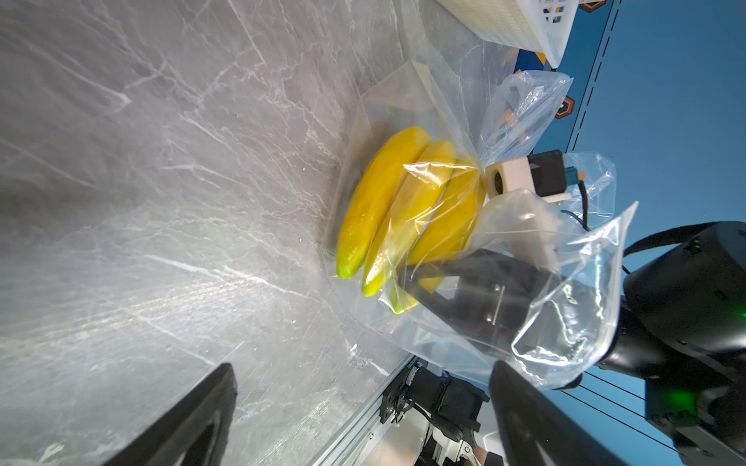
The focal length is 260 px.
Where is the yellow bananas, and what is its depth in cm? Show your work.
Position in the image: (375, 202)
Endpoints: (336, 266), (415, 126)
Apparent size = √((415 - 336)² + (266 - 126)²) = 161 px
Actual size ≈ 12.7 cm
Distance = focal length × actual size / apparent size = 260 × 12.7 / 161 = 20.5 cm
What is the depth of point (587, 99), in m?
0.567
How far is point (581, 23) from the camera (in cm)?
55.9
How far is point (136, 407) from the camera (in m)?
0.144
